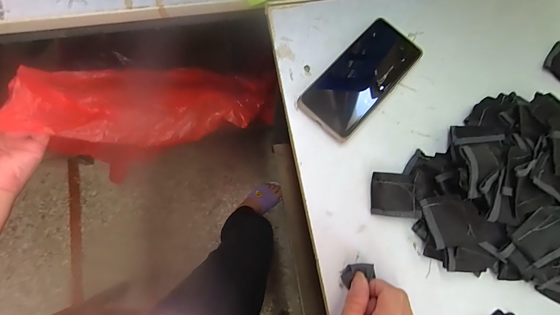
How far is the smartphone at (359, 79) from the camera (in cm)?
34.3
